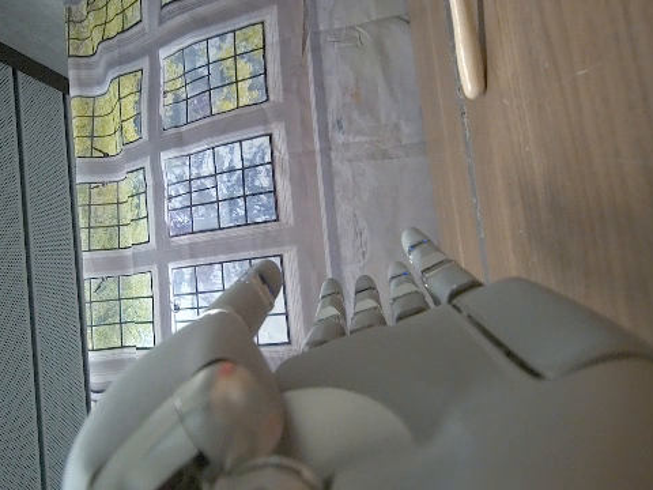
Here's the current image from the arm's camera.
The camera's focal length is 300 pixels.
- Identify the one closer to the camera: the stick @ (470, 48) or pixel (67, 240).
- the stick @ (470, 48)
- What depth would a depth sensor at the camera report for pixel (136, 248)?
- 70.8 cm
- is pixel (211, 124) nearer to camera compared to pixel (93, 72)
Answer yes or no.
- yes
